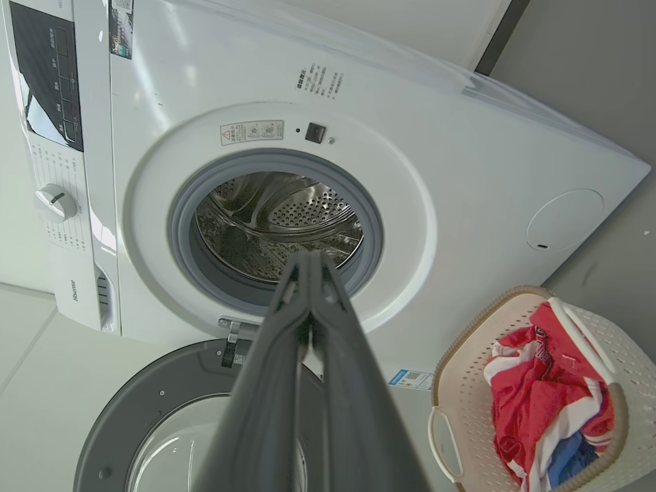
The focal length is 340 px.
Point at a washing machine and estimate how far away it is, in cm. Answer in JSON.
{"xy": [249, 135], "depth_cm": 43.6}
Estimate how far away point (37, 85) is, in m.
0.40
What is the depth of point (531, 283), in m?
0.57
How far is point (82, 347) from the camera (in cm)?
128.4
